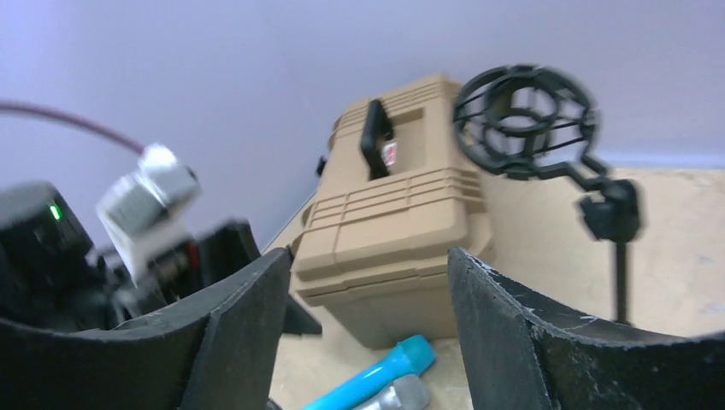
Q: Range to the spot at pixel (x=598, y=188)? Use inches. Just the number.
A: 8.5
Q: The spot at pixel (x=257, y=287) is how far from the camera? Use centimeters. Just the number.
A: 10.2
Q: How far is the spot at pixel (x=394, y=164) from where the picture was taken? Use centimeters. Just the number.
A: 53.6
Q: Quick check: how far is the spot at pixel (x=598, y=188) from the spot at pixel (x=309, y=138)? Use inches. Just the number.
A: 33.9
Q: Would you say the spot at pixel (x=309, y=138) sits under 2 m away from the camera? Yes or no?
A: yes
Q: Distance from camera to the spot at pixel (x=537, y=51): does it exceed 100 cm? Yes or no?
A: no
